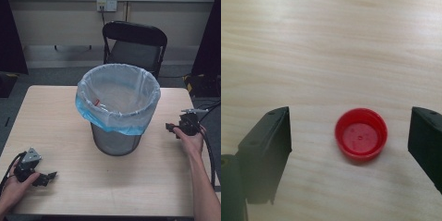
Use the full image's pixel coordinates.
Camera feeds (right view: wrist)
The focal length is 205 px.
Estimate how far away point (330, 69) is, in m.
0.171
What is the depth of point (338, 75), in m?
0.167
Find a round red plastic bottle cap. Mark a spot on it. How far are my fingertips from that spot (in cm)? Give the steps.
Where the fingertips would meet: pixel (348, 119), depth ≈ 11.2 cm
Round red plastic bottle cap: pixel (361, 134), depth ≈ 13.8 cm
Forward = object depth - fingertip depth = 13.8 - 11.2 = 2.6 cm
Right of the fingertips ≈ 1.1 cm
Down from the fingertips ≈ 1.1 cm
Distance = √(forward² + right² + down²) = √(2.6² + 1.1² + 1.1²) = 3.0 cm
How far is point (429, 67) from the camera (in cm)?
16.2
